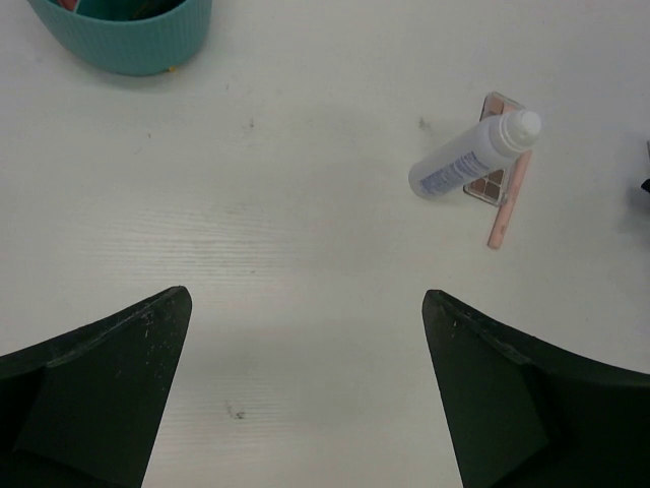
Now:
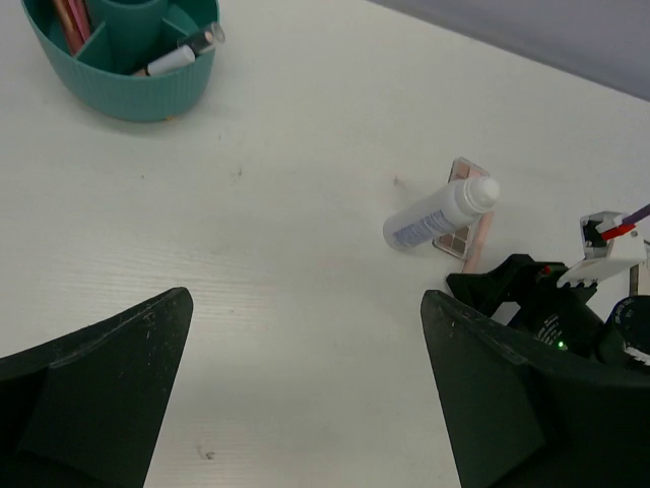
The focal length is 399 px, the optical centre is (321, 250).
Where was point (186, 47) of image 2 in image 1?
out of view
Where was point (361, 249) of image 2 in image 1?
[385, 200]
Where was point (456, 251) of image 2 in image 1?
[489, 197]
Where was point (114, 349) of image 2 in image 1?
on the gripper
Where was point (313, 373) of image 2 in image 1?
[339, 331]
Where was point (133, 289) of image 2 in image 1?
[150, 254]
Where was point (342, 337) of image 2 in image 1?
[369, 293]
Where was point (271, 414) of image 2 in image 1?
[299, 373]
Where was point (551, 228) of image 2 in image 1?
[597, 166]
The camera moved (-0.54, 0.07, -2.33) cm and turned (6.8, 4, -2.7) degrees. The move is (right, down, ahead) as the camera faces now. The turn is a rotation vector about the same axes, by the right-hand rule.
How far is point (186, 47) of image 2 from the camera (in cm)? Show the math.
Same point in image 1: out of view, so can't triangulate
Estimated depth ≈ 31.5 cm
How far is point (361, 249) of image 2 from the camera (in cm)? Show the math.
Same point in image 1: (385, 200)
Lens distortion: small
With the camera's turn undone = (385, 200) rotated by (-6.8, -4, 2.7) degrees = (357, 250)
Disparity in x = 357 − 361 = -4 px, too small to triangulate
Estimated depth ≈ 45.0 cm
